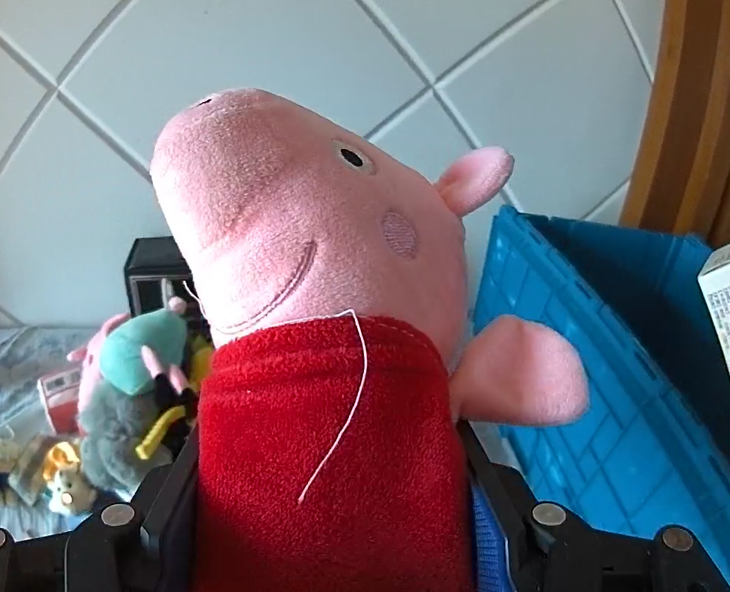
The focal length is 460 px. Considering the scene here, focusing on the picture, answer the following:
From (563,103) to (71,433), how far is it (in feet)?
3.22

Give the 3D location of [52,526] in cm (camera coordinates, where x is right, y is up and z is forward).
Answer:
(-37.9, -28.3, 41.5)

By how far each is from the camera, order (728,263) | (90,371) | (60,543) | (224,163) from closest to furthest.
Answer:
(60,543)
(224,163)
(728,263)
(90,371)

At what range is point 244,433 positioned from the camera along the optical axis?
9.0 cm

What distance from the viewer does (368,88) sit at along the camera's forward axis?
26.51 inches

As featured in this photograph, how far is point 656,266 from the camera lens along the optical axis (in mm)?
694

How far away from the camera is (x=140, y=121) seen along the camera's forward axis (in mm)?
614

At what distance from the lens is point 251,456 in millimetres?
87

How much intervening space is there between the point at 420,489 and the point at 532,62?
31.74 inches

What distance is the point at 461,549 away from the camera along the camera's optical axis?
8.5cm

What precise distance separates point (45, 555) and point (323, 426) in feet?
0.21

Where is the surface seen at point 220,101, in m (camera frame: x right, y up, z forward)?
(-0.038, 0.052, 0.110)

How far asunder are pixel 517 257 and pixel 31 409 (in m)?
0.72

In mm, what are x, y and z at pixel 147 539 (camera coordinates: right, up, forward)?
(-39, -44, 68)

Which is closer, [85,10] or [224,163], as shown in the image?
[224,163]

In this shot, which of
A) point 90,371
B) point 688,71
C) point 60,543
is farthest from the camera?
point 688,71

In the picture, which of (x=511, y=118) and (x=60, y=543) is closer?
(x=60, y=543)

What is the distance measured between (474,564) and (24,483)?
0.57 meters

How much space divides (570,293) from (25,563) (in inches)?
18.72

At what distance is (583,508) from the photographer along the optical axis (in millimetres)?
360

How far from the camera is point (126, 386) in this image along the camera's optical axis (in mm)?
452

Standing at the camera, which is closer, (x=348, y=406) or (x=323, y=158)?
(x=348, y=406)

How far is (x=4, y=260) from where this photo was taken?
0.66 m
